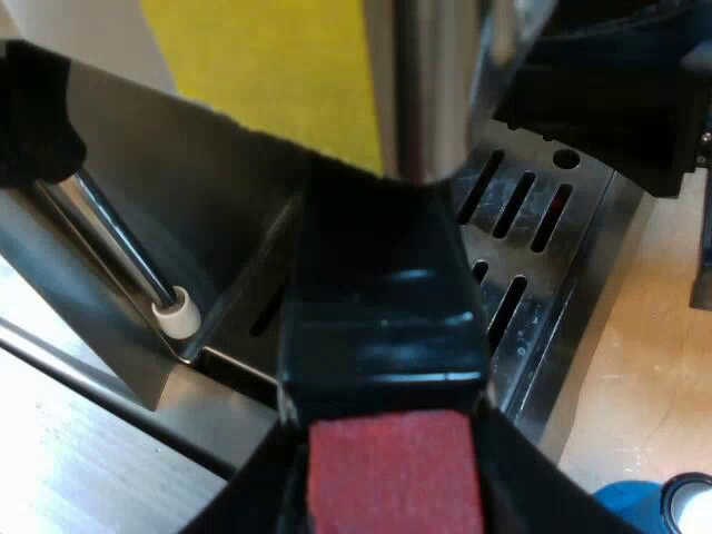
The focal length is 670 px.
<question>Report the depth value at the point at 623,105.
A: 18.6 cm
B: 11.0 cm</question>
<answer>A</answer>
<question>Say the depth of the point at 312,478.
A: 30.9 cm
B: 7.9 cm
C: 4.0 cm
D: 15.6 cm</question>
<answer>B</answer>
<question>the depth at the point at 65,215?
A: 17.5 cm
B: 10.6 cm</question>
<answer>A</answer>
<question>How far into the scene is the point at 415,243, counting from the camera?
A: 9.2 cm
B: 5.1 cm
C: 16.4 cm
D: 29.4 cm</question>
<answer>A</answer>
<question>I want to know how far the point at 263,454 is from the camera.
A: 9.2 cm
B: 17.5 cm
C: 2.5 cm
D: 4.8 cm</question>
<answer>A</answer>
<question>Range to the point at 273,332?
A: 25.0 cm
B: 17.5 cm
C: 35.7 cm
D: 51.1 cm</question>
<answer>A</answer>
